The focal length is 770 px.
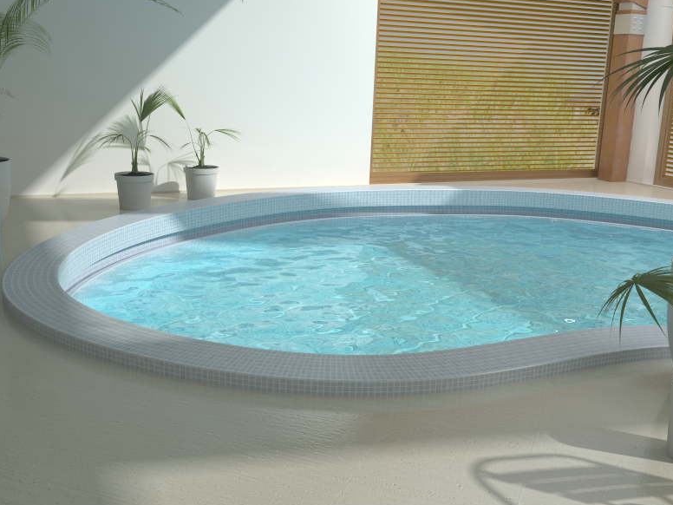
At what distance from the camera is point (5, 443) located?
3116mm

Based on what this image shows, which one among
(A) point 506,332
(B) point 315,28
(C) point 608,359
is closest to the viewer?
(C) point 608,359

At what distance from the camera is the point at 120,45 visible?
8.71m

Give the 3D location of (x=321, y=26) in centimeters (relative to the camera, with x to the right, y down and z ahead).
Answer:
(-19, -284, 964)

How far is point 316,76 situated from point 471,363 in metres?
6.52

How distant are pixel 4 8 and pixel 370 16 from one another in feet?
14.3

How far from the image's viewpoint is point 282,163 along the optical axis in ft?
32.3

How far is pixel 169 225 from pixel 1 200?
5.22ft

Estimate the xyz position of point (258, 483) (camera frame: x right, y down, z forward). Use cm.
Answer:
(-29, 87, 290)

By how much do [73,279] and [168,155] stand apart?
3.25 meters

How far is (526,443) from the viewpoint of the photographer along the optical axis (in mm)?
3294

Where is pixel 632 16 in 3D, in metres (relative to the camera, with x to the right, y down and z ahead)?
(4.33, -3.46, 11.25)

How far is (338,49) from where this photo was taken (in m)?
9.81

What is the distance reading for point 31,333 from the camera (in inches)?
172

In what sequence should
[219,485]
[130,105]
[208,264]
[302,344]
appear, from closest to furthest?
1. [219,485]
2. [302,344]
3. [208,264]
4. [130,105]

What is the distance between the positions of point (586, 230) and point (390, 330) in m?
4.76

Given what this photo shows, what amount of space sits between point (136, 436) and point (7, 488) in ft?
1.86

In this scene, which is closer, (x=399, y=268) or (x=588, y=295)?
(x=588, y=295)

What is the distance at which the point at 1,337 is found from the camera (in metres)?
4.30

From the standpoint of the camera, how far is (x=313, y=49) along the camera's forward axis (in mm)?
9673

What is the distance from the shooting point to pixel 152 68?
8905mm

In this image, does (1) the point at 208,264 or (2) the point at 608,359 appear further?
(1) the point at 208,264

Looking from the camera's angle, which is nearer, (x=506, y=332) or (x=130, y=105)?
(x=506, y=332)
